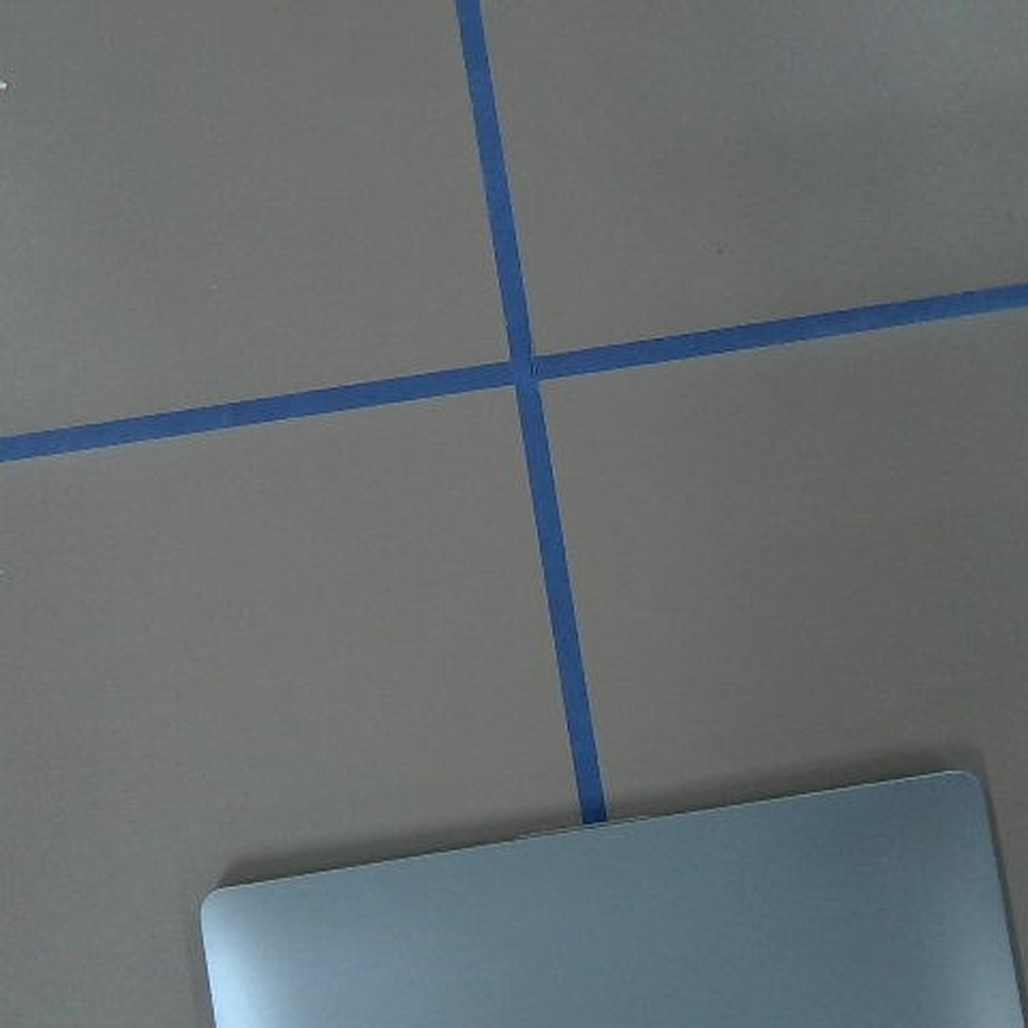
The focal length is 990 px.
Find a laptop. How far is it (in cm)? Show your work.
Position in the image: (844, 909)
Endpoints: (206, 900), (1003, 900)
Size in the image = 1003 - 206 = 797 px
True size: about 30.9 cm
Depth = focal length * true size / size in the image = 990 * 30.9 / 797 = 38.4 cm
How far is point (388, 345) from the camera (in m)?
0.408
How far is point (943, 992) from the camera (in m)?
0.380
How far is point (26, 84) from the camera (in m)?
0.415
